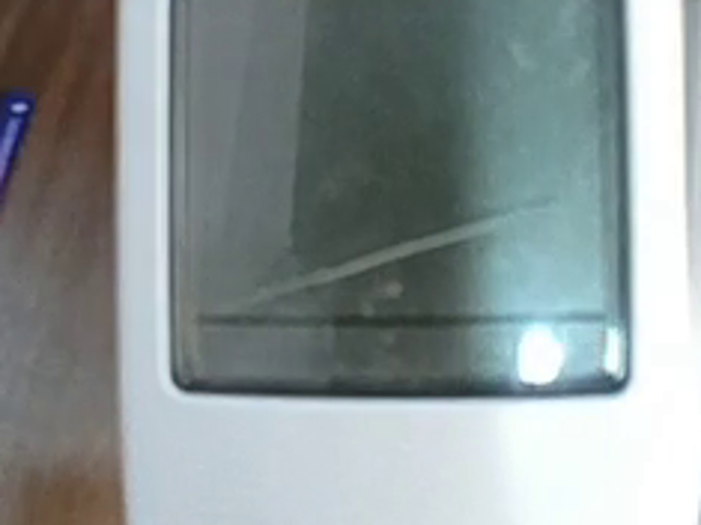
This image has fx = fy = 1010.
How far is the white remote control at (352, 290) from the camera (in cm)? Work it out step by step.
Real span ~ 4.3 cm
Edge pixels: (120, 290), (684, 290)
Apparent span = 684 - 120 = 564 px
Depth = focal length * real span / apparent span = 1010 * 4.3 / 564 = 7.7 cm
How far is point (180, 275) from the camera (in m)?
0.075
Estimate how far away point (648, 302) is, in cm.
7.3
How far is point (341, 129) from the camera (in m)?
0.075
